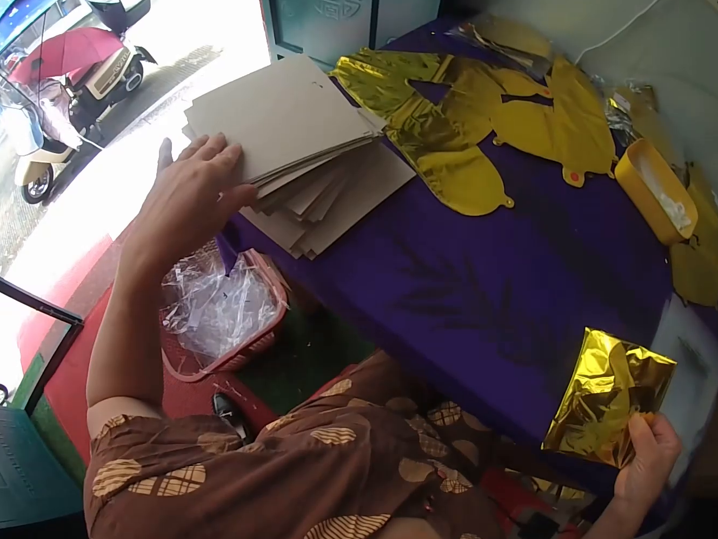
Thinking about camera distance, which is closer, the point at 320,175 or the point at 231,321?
the point at 320,175

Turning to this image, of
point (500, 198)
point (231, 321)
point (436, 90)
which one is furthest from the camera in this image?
point (231, 321)

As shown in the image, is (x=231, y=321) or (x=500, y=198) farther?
(x=231, y=321)

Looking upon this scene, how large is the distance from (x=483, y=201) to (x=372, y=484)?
349 millimetres

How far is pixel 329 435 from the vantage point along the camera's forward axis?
0.919ft

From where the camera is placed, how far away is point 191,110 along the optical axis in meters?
0.36

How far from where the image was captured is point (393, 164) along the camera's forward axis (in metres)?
0.41

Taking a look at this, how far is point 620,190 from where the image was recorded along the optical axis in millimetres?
440

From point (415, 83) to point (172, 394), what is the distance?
1.21 meters

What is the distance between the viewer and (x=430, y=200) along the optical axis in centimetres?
40.4

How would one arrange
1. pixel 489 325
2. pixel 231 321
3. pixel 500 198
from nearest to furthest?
pixel 489 325, pixel 500 198, pixel 231 321

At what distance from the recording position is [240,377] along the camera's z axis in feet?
3.60

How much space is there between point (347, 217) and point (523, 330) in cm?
24.6

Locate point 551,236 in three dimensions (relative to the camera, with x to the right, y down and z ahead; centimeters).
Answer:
(25.5, -4.4, 38.5)

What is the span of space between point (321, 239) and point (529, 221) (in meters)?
0.27

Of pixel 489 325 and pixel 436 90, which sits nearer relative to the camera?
pixel 489 325

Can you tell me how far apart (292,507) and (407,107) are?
506mm

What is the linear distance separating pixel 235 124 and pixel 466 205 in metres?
0.32

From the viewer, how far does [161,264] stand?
23.4 cm

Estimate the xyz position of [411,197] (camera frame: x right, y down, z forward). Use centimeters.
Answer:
(6.6, -9.1, 40.8)

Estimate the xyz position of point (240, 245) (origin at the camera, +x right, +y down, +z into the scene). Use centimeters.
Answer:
(-19.6, -3.9, 52.5)

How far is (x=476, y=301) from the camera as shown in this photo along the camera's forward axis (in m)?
0.36

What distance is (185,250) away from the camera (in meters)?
0.25
